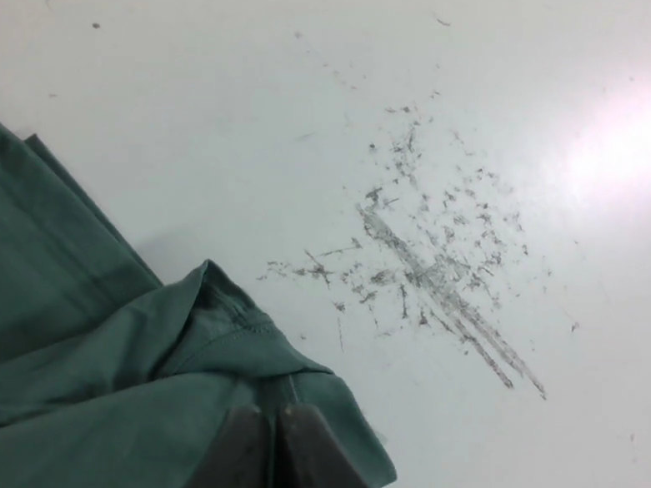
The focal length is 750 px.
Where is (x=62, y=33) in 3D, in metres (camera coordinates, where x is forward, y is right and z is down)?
(0.383, -0.135, -0.109)

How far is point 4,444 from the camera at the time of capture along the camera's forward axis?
0.294 m

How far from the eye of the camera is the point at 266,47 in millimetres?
428

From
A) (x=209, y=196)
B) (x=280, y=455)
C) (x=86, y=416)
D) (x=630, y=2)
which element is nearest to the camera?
(x=280, y=455)

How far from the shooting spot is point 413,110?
45.7 centimetres

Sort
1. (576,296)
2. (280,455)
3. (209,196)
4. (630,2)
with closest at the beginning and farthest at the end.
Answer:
(280,455) < (209,196) < (576,296) < (630,2)

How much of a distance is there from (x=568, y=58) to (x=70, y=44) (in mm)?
318

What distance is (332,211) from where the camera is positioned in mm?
419

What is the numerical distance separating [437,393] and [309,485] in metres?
0.338

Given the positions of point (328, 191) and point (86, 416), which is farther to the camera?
point (328, 191)

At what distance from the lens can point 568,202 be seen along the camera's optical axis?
1.591 ft

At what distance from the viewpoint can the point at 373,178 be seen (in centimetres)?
43.4

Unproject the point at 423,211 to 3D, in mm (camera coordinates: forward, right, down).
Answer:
(442, 56, -19)

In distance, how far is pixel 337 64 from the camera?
0.444 meters

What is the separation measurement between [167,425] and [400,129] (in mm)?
225

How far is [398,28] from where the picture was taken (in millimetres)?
468

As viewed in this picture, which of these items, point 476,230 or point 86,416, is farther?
point 476,230

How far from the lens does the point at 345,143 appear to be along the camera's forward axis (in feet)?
1.421

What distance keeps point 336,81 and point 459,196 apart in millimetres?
99

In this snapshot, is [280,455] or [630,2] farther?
[630,2]

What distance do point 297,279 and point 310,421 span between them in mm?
293

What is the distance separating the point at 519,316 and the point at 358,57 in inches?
7.02

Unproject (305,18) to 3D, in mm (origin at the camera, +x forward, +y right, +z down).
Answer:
(443, -12, -131)
